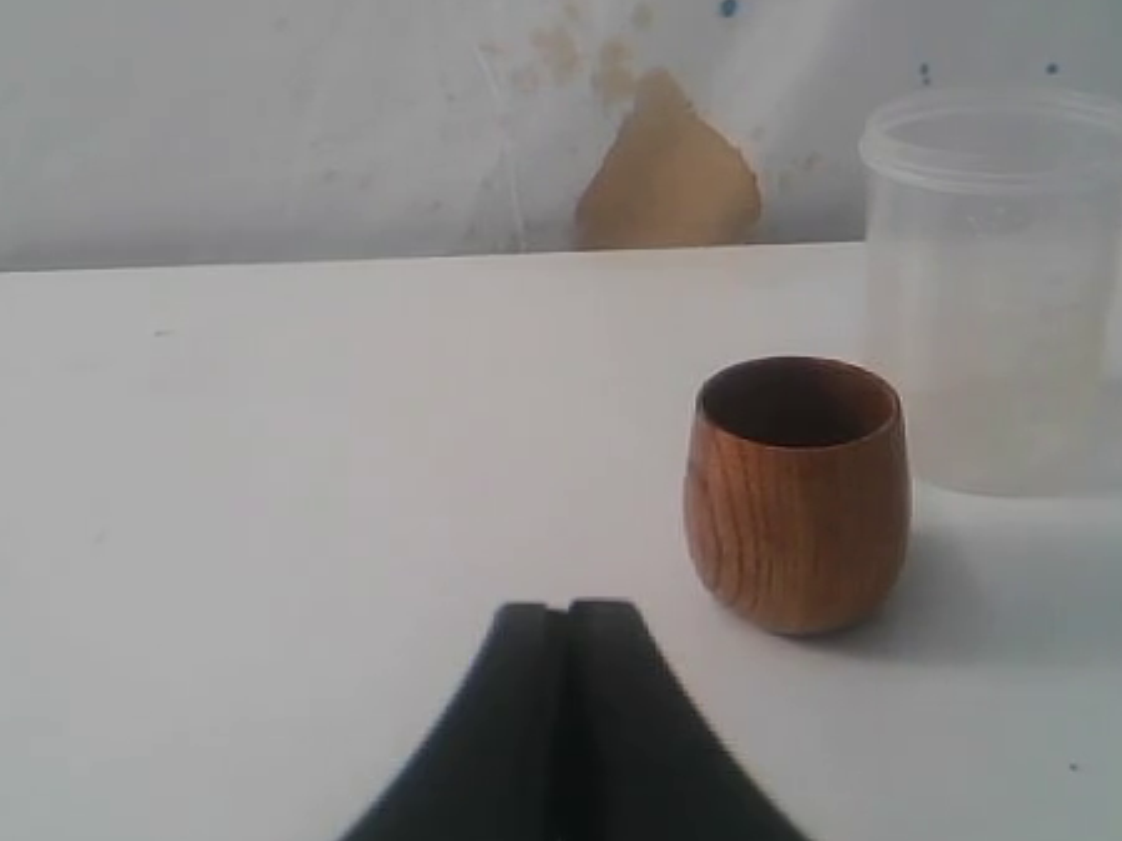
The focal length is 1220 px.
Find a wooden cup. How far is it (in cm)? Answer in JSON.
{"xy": [799, 492], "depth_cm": 38.2}
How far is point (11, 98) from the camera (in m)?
0.750
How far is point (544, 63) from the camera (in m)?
0.721
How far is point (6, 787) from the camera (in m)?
0.376
